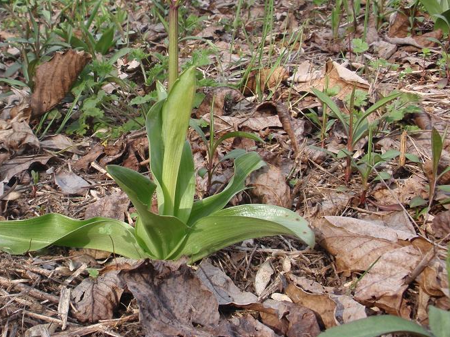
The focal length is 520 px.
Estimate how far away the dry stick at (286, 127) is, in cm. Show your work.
Edges: (278, 101), (298, 156)
Physical size ≈ 7.4 cm
Apparent size = √((298 − 278)² + (156 − 101)²) = 59 px
Depth = focal length × physical size / apparent size = 520 × 7.4 / 59 = 65.2 cm
